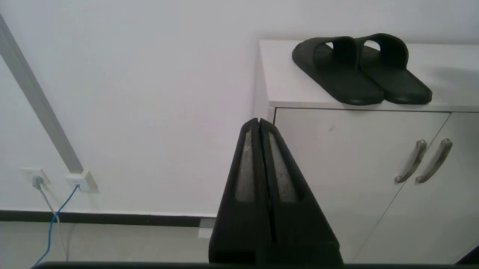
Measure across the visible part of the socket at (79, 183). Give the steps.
True size: about 6.9 cm
Edges: (70, 186), (94, 179)
Size in the image = sqrt((94 - 70)^2 + (186 - 179)^2) = 25 px
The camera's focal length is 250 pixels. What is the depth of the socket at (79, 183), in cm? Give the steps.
Distance = focal length * true size / size in the image = 250 * 6.9 / 25 = 69.0 cm
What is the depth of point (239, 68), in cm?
49.1
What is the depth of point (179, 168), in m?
0.662
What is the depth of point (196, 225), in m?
0.814
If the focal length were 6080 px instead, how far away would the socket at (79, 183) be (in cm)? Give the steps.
Distance = focal length * true size / size in the image = 6080 * 6.9 / 25 = 1678.1 cm
